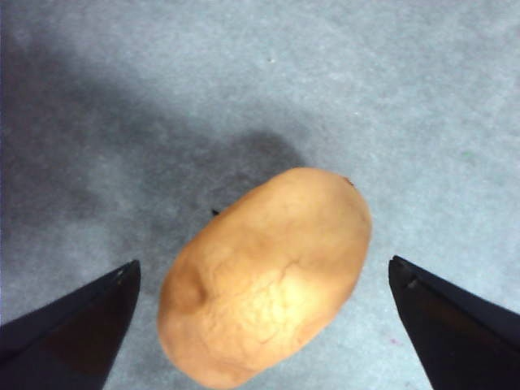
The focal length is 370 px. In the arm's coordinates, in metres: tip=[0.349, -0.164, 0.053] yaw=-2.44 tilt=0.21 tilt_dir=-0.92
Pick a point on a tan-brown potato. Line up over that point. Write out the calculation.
Tan-brown potato: pixel (268, 276)
Going straight down, the gripper lands at: (265, 270)
Gap right in the image ≈ 0.001 m
Gap up in the image ≈ 0.003 m
Image right, in the arm's axes = (cos(yaw), sin(yaw)) = (cos(-2.44), sin(-2.44)) = (-0.764, -0.645)
Image up, in the arm's axes = (-sin(yaw), cos(yaw)) = (0.645, -0.764)
Move = gap right × image right + gap up × image up = 0.001 × (-0.764, -0.645) + 0.003 × (0.645, -0.764) = (0.001, -0.003) m
Goal = tip + move = (0.349, -0.164) + (0.001, -0.003) = (0.350, -0.167) m
Distance to move = √(0.001² + (-0.003)²) = 0.003 m
Lined up already (within 0.02 m)? 0.003 < 0.02, so yes
